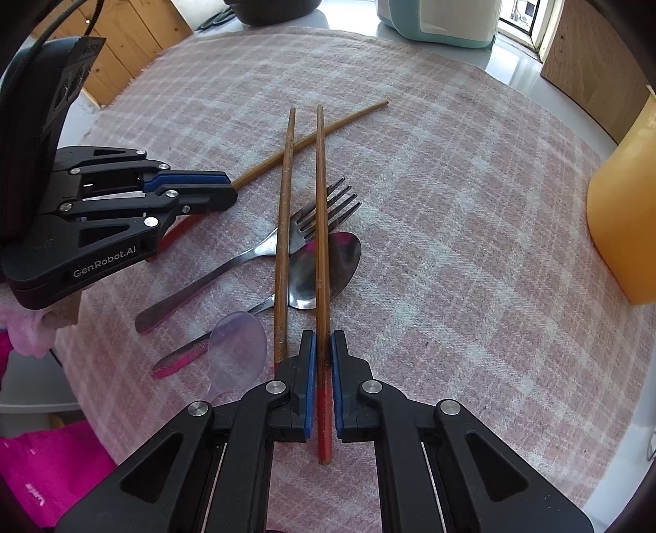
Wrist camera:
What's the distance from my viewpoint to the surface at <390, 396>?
2.8 inches
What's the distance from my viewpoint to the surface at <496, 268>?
4.9 inches
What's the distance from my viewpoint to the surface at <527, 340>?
4.3 inches
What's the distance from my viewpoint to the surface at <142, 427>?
5.2 inches
